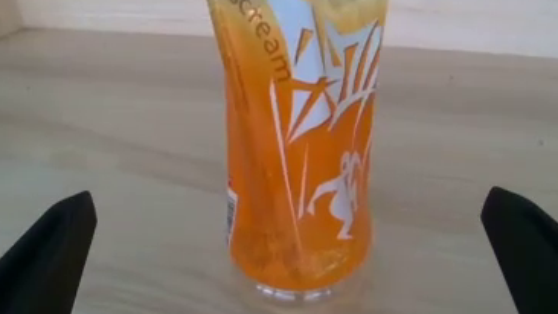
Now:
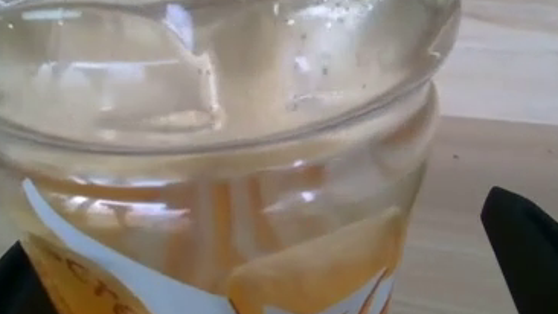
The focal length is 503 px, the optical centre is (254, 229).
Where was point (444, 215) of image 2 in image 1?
[438, 115]
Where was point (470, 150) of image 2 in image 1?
[464, 73]
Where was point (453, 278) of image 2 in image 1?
[440, 152]
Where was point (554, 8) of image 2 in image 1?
out of view
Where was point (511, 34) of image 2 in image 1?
out of view
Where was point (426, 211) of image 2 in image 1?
[423, 112]
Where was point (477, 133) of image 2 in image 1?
[472, 61]
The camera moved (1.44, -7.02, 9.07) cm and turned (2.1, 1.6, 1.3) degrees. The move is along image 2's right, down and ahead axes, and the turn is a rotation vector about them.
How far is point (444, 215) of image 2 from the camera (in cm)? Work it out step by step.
In image 1: (438, 115)
Lens distortion: small
Without the rotation = (438, 115) rotated by (-2.1, -1.6, -1.3) degrees = (419, 131)
Disparity in y = 131 - 215 = -84 px
Pixels from centre = 131 - 229 = -98 px
Depth = (focal length · move down - pixels from centre · move ahead) / disparity = (503 · (-7.02) - (-98) · 9.07) / (-84) = (-3531.06 - (-888.86)) / (-84) = -2642.2 / (-84) = 31.5 cm
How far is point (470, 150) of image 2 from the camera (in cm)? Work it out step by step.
In image 1: (464, 73)
Lens distortion: small
Without the rotation = (464, 73) rotated by (-2.1, -1.6, -1.3) degrees = (442, 90)
Disparity in y = 90 - 150 = -60 px
Pixels from centre = 90 - 229 = -139 px
Depth = (focal length · move down - pixels from centre · move ahead) / disparity = (503 · (-7.02) - (-139) · 9.07) / (-60) = (-3531.06 - (-1260.73)) / (-60) = -2270.33 / (-60) = 37.8 cm
